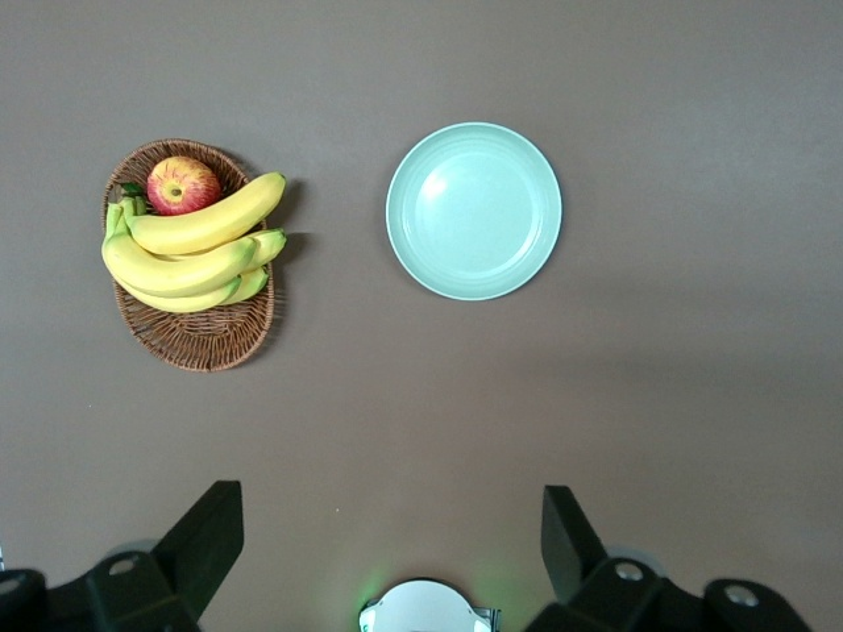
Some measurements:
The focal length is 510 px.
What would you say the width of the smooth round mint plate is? Approx. 19.8 centimeters.
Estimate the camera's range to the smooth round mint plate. Approx. 59.3 centimeters.
